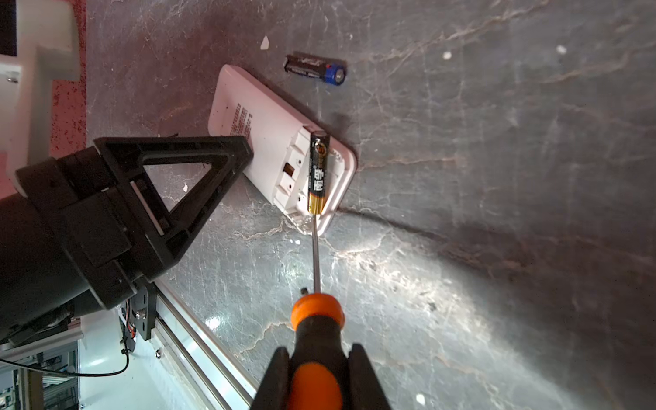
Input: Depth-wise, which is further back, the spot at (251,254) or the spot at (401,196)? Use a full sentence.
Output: Between the spot at (251,254) and the spot at (401,196), the greater distance from the camera belongs to the spot at (251,254).
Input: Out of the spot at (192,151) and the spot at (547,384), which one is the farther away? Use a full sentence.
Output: Of the spot at (192,151) and the spot at (547,384), the one farther from the camera is the spot at (192,151).
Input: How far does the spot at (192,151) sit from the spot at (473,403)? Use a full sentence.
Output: The distance from the spot at (473,403) to the spot at (192,151) is 176 mm.
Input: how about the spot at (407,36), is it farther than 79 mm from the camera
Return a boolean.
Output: true
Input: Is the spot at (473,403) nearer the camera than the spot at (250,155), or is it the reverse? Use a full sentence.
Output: Comparing the spot at (473,403) and the spot at (250,155), the smaller distance from the camera belongs to the spot at (473,403).
